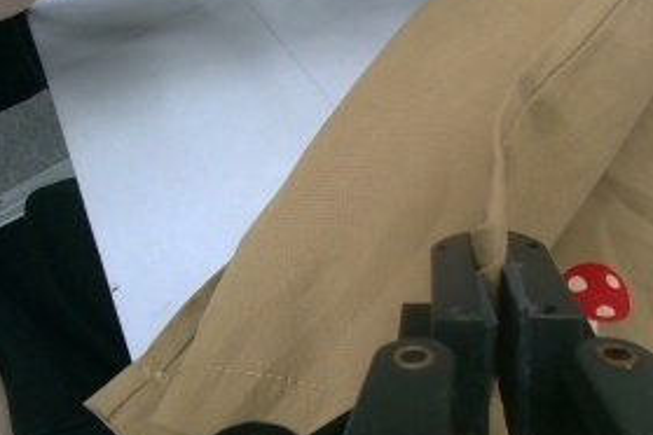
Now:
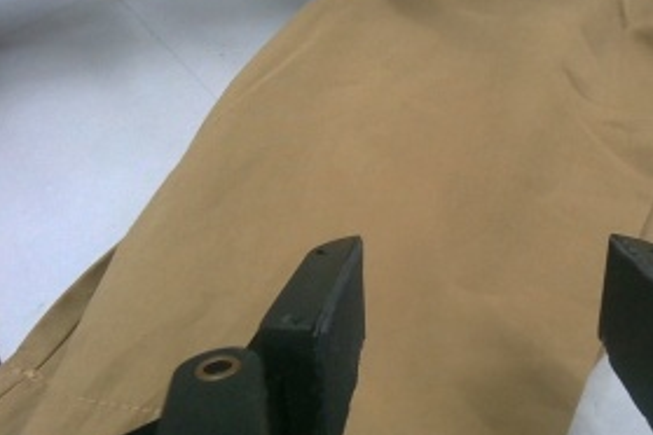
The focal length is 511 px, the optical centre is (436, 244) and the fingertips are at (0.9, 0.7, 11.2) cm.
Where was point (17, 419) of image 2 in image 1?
[146, 414]
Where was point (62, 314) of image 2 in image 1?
[187, 318]
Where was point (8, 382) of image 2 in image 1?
[139, 381]
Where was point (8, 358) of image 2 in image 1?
[139, 358]
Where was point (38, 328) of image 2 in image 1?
[165, 332]
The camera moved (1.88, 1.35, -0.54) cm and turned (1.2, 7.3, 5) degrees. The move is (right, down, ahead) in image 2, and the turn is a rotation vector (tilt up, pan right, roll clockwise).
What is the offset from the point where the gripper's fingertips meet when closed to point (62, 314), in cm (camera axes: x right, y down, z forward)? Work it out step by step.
Match in image 1: (187, 318)
Lens distortion: small
Corrected for the turn = (187, 318) rotated by (-1.2, -7.3, -5) degrees = (108, 361)
Parallax in y = 361 - 314 = 47 px
Pixels from centre = 361 - 244 = 117 px
Depth = (focal length · move down - pixels from centre · move ahead) / parallax = (511 · 1.35 - 117 · (-0.54)) / 47 = (689.85 - (-63.18)) / 47 = 753.03 / 47 = 16.0 cm
Right of the camera ≈ -11.9 cm
Down from the camera ≈ 2.2 cm
From the fingertips = (right, down, depth) - fingertips = (-11.9, 2.2, 16.0) - (0.9, 0.7, 11.2) = (-12.8, 1.5, 4.8) cm
Between the fingers? no
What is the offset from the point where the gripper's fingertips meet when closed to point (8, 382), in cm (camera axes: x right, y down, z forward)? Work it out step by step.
Match in image 1: (139, 381)
Lens distortion: small
Corrected for the turn = (139, 381) rotated by (-1.2, -7.3, -5) degrees = (57, 436)
Parallax in y = 436 - 382 = 54 px
Pixels from centre = 436 - 244 = 192 px
Depth = (focal length · move down - pixels from centre · move ahead) / parallax = (511 · 1.35 - 192 · (-0.54)) / 54 = (689.85 - (-103.68)) / 54 = 793.53 / 54 = 14.7 cm
Right of the camera ≈ -12.5 cm
Down from the camera ≈ 4.0 cm
From the fingertips = (right, down, depth) - fingertips = (-12.5, 4.0, 14.7) - (0.9, 0.7, 11.2) = (-13.4, 3.3, 3.5) cm
Between the fingers? no
